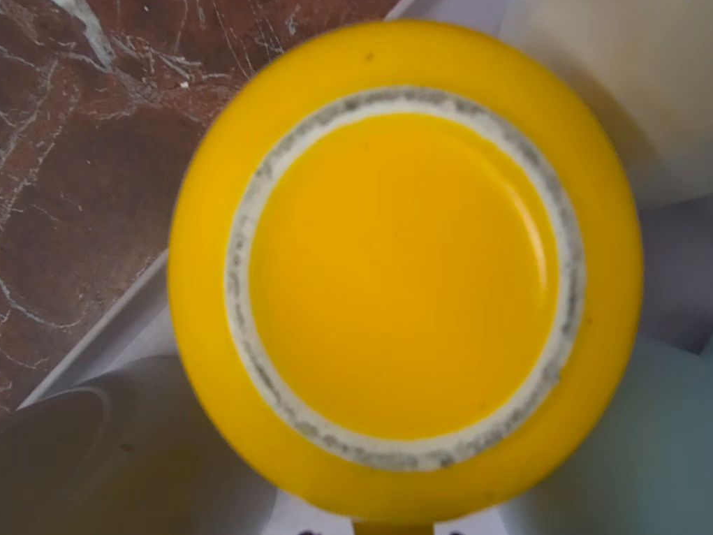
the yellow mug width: 7.3cm
